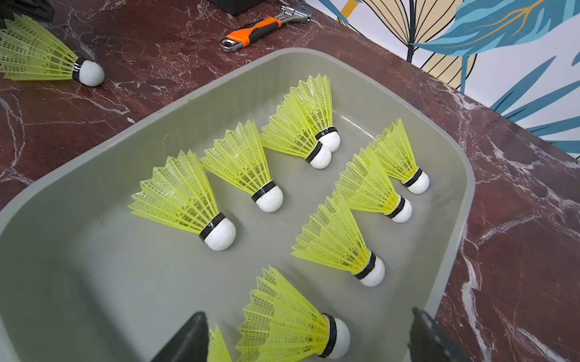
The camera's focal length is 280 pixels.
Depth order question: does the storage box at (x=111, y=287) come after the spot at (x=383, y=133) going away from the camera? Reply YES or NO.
NO
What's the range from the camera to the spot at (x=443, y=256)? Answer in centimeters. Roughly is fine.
around 22 centimeters
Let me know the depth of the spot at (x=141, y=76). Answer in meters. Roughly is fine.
around 0.35 meters
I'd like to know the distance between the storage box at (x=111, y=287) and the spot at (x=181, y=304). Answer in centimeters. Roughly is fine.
around 5 centimeters
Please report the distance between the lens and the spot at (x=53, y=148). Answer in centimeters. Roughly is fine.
around 28 centimeters
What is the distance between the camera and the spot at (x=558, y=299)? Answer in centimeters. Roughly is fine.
around 28 centimeters
